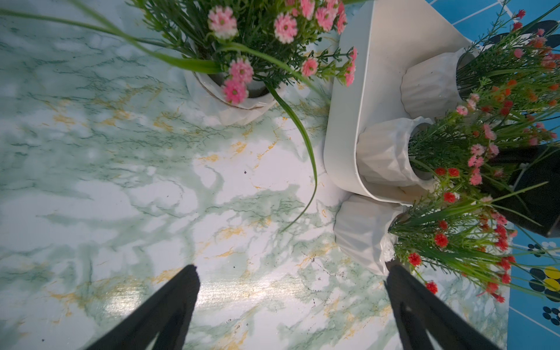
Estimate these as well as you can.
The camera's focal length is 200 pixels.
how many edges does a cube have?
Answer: a cube has 12 edges.
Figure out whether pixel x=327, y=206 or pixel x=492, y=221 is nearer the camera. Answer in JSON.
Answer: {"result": "pixel x=492, y=221"}
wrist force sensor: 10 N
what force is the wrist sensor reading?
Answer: 10 N
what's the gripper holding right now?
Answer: nothing
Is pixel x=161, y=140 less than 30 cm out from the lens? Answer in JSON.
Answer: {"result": true}
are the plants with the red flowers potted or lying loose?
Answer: they're potted in white pots.
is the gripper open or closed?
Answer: it's open
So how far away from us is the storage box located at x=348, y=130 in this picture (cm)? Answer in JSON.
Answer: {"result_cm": 22.0}
